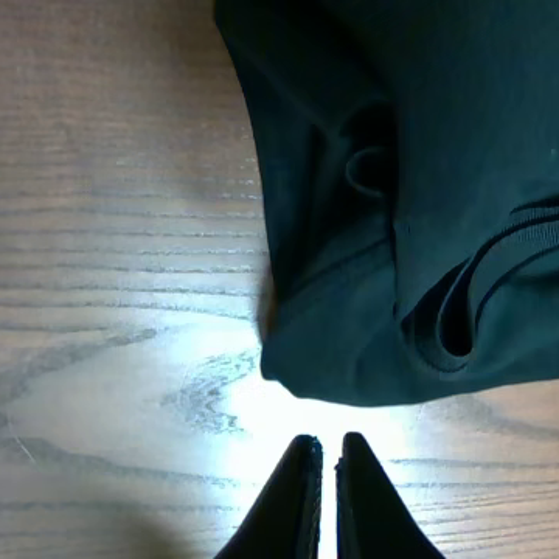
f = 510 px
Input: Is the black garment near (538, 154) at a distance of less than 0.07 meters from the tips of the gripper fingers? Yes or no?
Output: No
